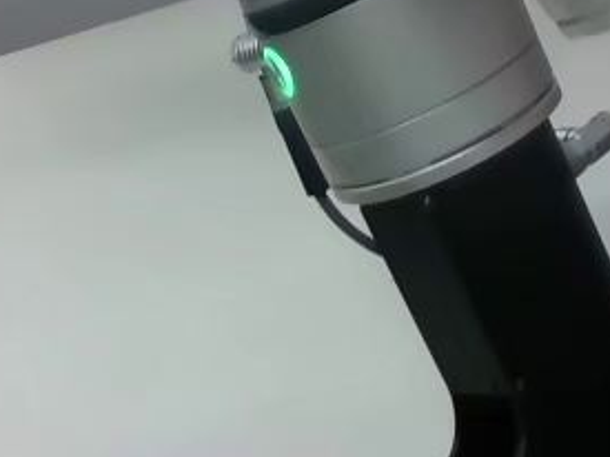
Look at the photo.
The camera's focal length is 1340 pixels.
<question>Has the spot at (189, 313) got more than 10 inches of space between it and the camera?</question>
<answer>Yes</answer>
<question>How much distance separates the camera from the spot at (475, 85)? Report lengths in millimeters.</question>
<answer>Approximately 259 millimeters</answer>
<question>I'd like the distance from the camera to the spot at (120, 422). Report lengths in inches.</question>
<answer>Approximately 20.1 inches</answer>
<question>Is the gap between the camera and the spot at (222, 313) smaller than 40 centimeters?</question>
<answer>No</answer>
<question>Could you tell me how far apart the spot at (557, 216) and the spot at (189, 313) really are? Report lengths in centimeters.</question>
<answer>Approximately 29.9 centimeters</answer>
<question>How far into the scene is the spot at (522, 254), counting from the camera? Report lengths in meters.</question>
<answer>Approximately 0.270 meters</answer>
